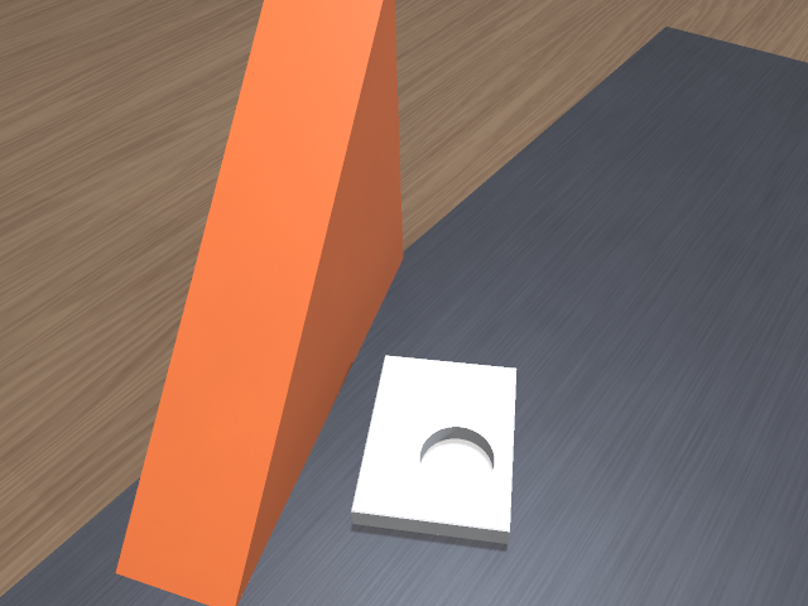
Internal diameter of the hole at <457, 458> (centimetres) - 2.6 cm
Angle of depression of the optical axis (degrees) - 46 degrees
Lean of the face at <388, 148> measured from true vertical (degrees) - 0 degrees
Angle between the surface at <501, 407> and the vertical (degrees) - 90 degrees
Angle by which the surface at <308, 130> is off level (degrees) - 38 degrees
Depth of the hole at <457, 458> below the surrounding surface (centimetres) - 0.8 cm
